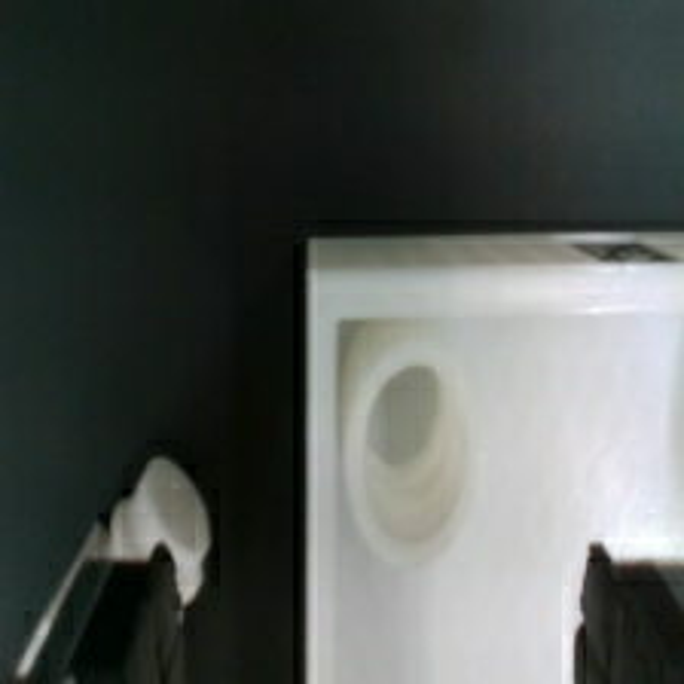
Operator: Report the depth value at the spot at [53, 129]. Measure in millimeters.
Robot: 129 mm
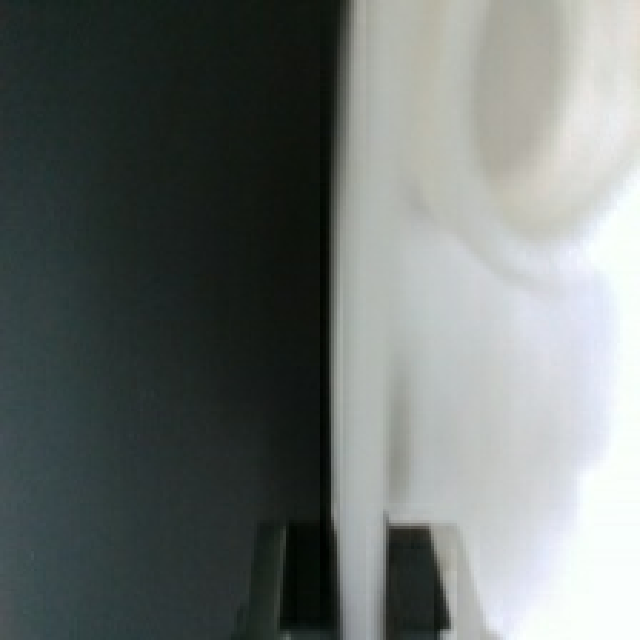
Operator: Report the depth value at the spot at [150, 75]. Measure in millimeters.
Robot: 120 mm
